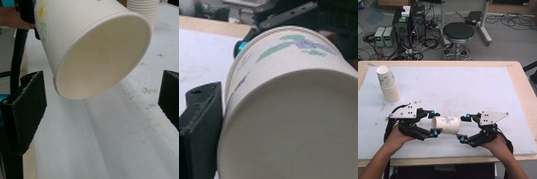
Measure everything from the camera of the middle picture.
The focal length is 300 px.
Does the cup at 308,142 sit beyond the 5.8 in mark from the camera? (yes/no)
No

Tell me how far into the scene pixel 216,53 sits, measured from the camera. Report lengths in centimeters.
The camera is 46 cm from pixel 216,53.

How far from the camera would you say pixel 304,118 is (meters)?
Maybe 0.08 m.

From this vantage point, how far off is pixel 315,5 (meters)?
Approximately 0.22 m.

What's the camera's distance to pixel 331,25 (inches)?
Roughly 9 in.

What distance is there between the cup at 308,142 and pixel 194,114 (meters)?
That's roughly 0.03 m.

